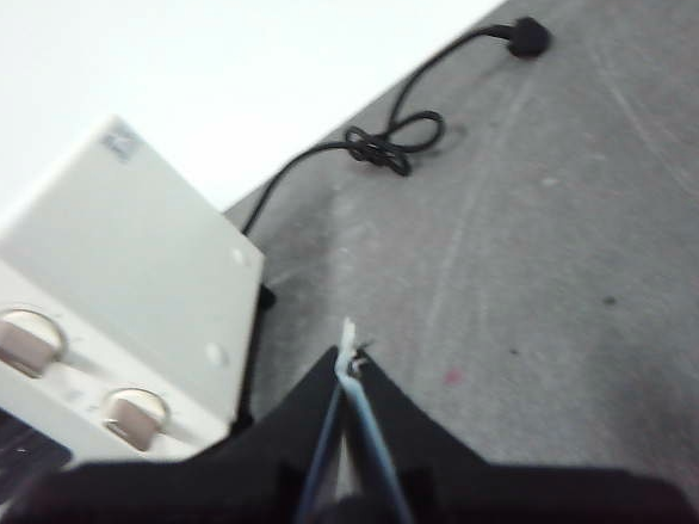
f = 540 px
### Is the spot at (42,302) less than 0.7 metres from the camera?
Yes.

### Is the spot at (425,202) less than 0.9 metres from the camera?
Yes.

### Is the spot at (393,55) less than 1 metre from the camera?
Yes.

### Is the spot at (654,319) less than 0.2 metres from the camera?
No.

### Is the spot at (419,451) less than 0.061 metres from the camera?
No.

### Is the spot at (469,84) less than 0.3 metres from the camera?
No.

